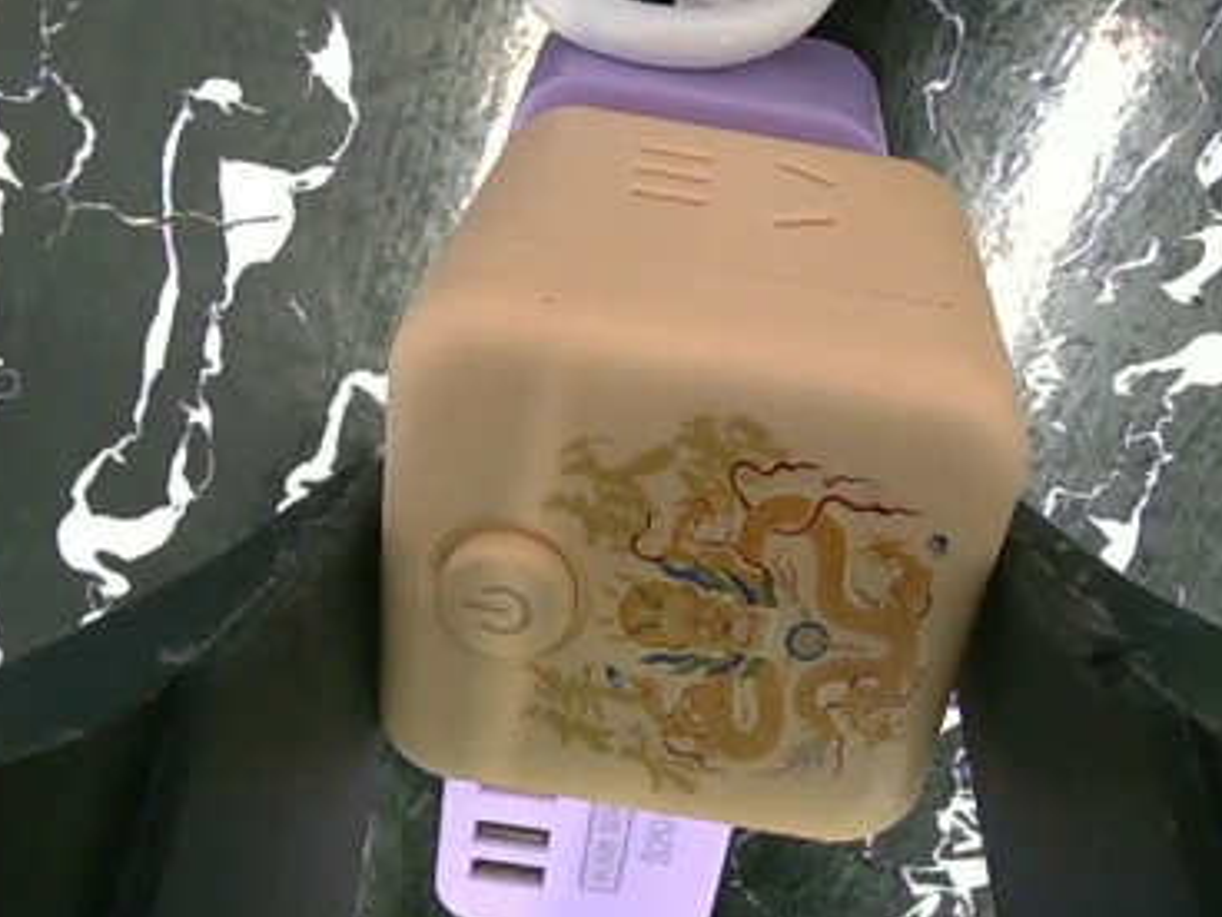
* **breadth of the beige cube plug:** 5 centimeters
* **depth to the beige cube plug:** 11 centimeters
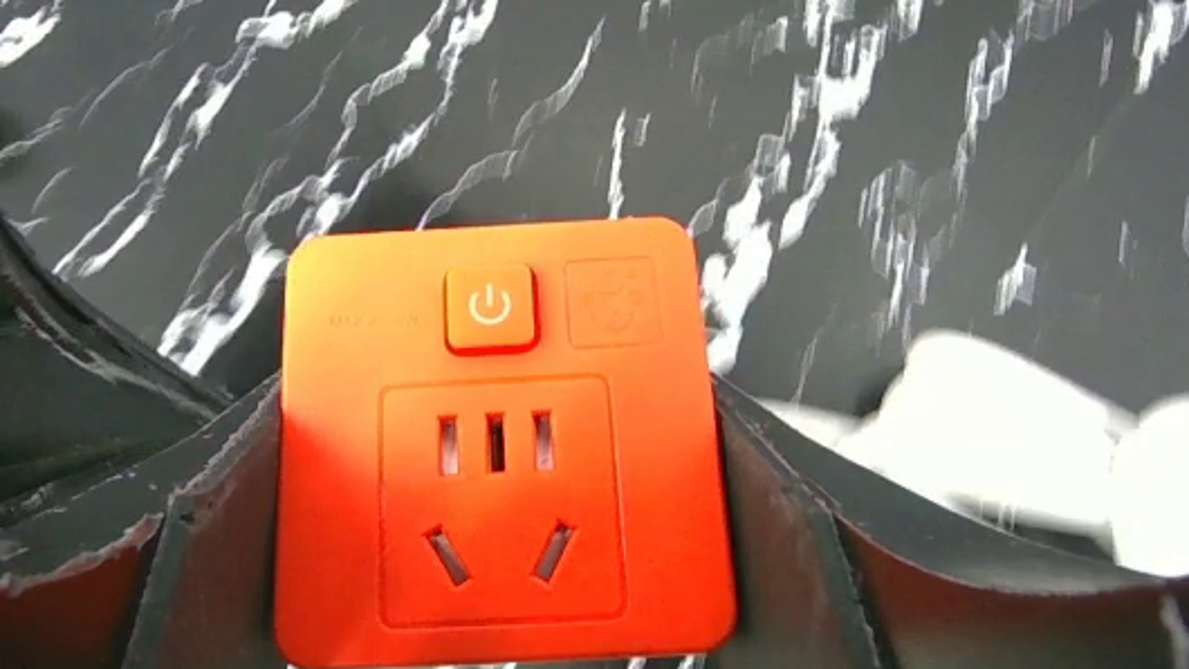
* **breadth of the plug at (x=499, y=468):** 6 centimeters
* **depth to the plug at (x=499, y=468):** 12 centimeters
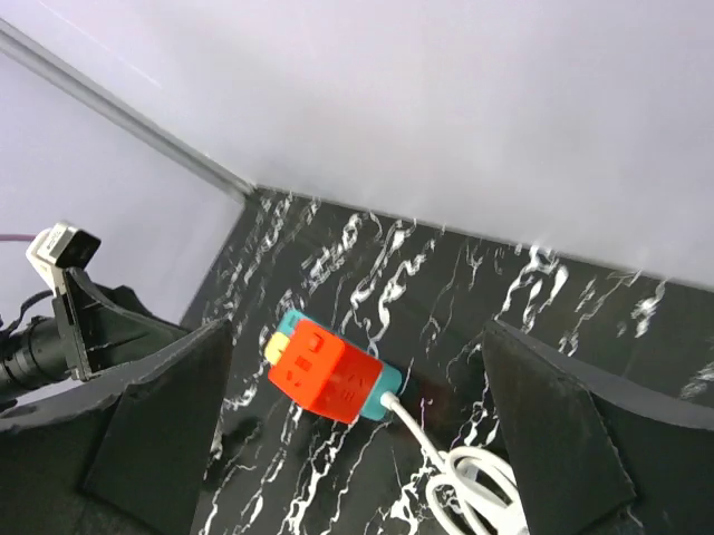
* **breadth of the orange cube adapter:** 8 centimeters
* **depth to the orange cube adapter:** 33 centimeters
